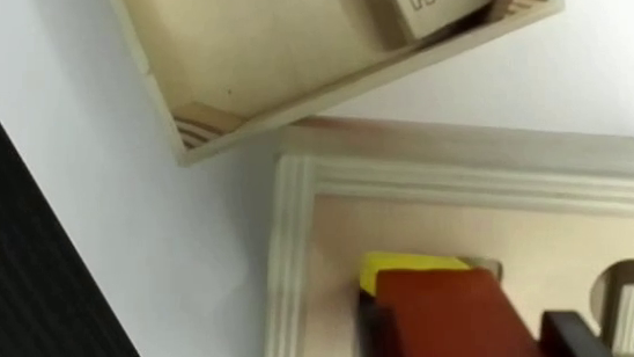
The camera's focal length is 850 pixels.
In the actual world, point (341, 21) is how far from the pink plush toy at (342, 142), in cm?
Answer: not found
